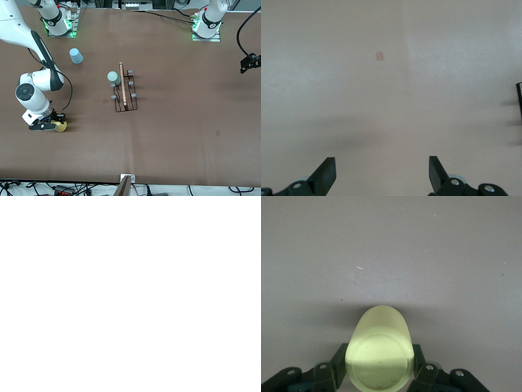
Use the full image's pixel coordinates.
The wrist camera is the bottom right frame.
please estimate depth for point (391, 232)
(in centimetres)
21.7 centimetres
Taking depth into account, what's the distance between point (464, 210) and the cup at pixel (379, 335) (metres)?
0.215 metres
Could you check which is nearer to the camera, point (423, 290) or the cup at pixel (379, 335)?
The cup at pixel (379, 335)
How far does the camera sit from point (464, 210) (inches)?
8.8 inches
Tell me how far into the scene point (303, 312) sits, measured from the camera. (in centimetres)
20.8 centimetres
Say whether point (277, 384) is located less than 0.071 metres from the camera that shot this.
Nope
